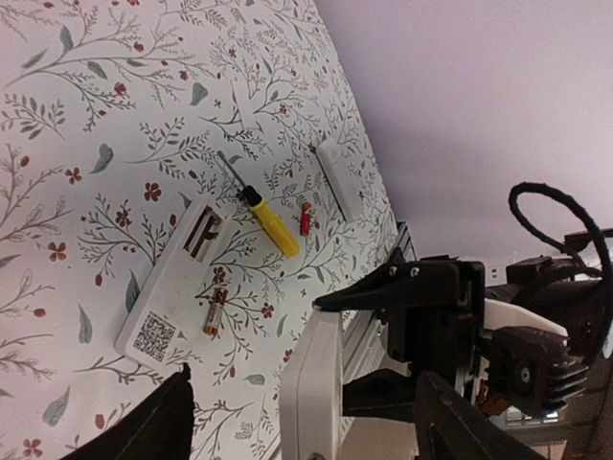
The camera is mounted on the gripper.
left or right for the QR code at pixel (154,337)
Left
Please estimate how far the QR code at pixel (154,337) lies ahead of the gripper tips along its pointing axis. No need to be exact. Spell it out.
Nine centimetres
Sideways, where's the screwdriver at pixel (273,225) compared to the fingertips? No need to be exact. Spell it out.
Three centimetres to the left
